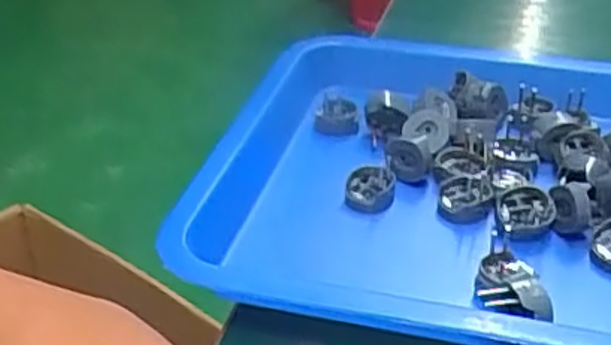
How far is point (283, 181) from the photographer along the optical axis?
0.485 metres

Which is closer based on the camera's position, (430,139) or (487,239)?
(487,239)

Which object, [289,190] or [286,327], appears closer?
[286,327]

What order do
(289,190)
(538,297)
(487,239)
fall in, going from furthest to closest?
(289,190)
(487,239)
(538,297)

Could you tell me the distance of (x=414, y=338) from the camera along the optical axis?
14.63 inches

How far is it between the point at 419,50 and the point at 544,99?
8.6cm

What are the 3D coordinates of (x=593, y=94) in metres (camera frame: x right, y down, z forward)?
(0.176, -0.047, 0.509)

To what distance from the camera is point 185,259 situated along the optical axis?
376mm

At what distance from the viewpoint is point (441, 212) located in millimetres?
447

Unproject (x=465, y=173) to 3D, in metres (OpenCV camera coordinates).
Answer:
(0.089, 0.001, 0.463)

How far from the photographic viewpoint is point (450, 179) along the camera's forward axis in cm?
45.8

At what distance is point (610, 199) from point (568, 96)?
0.105 meters

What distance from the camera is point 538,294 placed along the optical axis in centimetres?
36.1

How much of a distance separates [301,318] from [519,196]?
0.134 metres

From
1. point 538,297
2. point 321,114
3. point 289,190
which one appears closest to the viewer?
point 538,297

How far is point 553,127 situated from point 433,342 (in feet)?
0.573

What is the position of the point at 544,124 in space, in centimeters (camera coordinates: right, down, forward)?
(14.0, -2.8, 49.0)

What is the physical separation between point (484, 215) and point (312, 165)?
11.0 centimetres

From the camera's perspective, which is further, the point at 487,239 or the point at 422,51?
the point at 422,51

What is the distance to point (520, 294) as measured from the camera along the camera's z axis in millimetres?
364

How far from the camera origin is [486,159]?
0.480 m

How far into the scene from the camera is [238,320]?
1.262ft

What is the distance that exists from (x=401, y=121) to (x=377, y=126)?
1.5cm
